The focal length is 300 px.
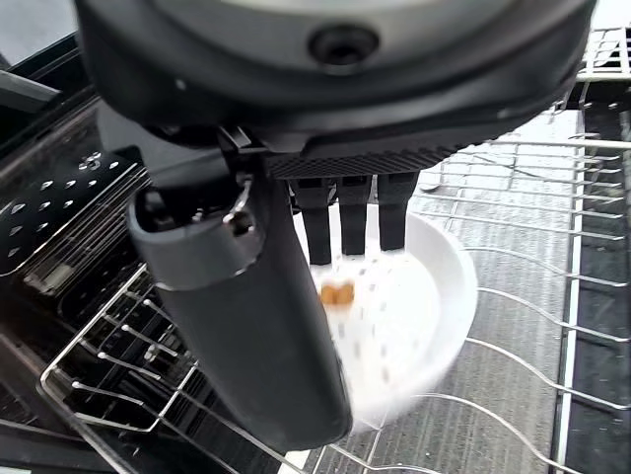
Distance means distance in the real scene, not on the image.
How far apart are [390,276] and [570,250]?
0.164m

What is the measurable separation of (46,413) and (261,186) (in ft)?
0.754

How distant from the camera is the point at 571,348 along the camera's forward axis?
208 millimetres

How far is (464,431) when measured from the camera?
0.201m

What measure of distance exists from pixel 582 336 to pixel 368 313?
0.510ft

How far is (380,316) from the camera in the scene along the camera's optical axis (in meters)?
0.197

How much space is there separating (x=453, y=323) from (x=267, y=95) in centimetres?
16.7

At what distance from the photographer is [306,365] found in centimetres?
8.4

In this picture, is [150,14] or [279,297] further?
[279,297]

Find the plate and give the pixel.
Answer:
[420,311]

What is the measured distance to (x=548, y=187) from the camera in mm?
288

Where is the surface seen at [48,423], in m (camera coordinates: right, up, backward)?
(-0.169, -0.110, -0.185)

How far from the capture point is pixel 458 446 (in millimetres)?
197

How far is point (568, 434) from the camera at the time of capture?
182 mm

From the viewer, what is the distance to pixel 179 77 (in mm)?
43

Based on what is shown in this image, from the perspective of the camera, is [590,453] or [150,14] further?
[590,453]

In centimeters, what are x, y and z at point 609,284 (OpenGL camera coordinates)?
(22.3, -2.7, -22.3)

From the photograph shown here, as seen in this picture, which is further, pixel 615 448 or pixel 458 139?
pixel 615 448
